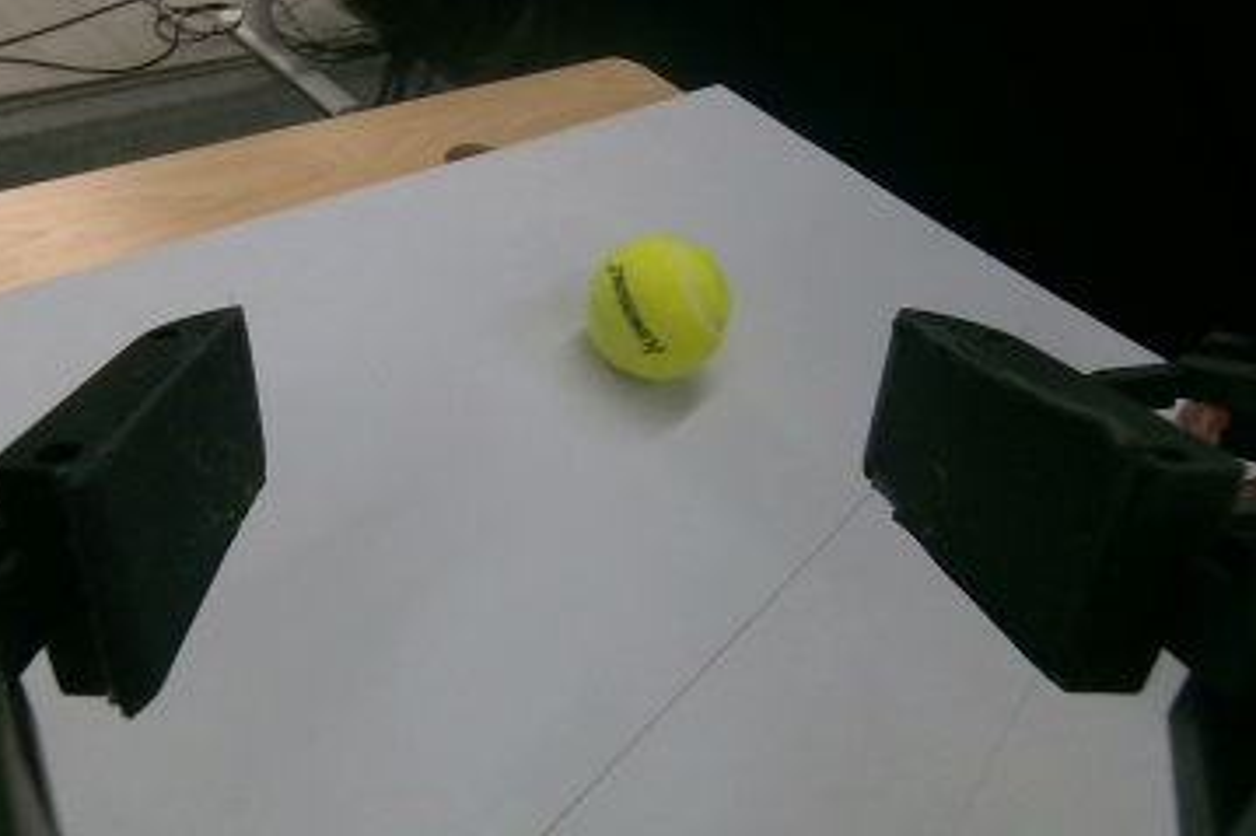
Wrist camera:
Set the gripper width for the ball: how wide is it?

60 mm

